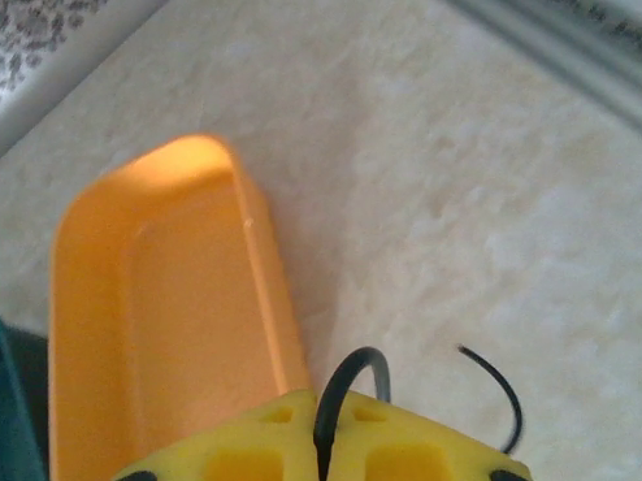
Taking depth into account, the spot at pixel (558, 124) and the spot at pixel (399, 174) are 10.6 cm apart.
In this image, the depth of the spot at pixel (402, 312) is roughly 32.4 cm.
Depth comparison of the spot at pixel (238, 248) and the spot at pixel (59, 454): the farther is the spot at pixel (238, 248).
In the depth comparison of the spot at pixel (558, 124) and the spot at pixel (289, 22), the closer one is the spot at pixel (558, 124).
